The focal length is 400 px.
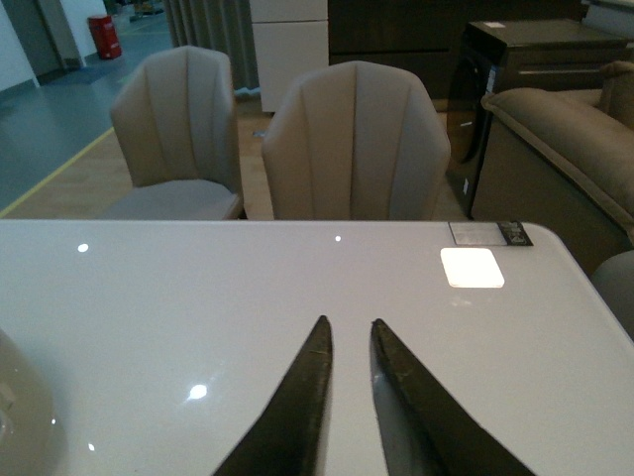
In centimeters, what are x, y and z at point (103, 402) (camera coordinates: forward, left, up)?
(46.7, 25.6, -19.0)

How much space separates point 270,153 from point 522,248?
0.578 m

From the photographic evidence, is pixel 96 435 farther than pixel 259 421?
Yes

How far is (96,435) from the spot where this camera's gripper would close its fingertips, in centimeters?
45.8

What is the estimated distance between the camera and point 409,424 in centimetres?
6.9

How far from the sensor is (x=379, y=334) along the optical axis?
9.1 cm

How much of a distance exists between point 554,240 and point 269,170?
0.621 meters

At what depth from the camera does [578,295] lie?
0.608 meters

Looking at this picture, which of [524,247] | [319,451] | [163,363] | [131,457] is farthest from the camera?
[524,247]

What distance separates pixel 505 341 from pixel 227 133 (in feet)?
3.344

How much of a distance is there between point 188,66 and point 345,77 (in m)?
0.555

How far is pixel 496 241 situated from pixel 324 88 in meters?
0.537

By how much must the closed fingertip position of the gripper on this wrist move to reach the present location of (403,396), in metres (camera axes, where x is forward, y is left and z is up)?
(-0.028, -0.008, -0.006)

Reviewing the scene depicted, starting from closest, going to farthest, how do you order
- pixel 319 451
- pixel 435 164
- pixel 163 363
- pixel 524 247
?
1. pixel 319 451
2. pixel 163 363
3. pixel 524 247
4. pixel 435 164

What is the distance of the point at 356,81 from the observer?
3.163 ft

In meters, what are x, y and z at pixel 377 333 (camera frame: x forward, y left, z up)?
(0.092, -0.014, -0.021)

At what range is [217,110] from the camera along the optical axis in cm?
121.7

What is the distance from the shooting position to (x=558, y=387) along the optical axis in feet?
1.578

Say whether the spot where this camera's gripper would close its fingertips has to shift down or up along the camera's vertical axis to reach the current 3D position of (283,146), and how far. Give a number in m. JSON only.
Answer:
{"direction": "up", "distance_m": 0.252}

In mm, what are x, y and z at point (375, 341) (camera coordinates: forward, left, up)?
(89, -13, -22)

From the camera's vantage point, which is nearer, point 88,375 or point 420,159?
point 88,375

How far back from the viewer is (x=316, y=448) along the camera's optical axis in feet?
0.202

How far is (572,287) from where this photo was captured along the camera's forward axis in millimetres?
623

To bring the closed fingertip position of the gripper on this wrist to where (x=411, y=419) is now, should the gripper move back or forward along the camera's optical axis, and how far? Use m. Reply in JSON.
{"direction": "back", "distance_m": 0.032}

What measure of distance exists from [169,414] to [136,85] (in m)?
1.138

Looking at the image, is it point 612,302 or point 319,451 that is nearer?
point 319,451

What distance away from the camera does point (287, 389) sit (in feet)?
0.236
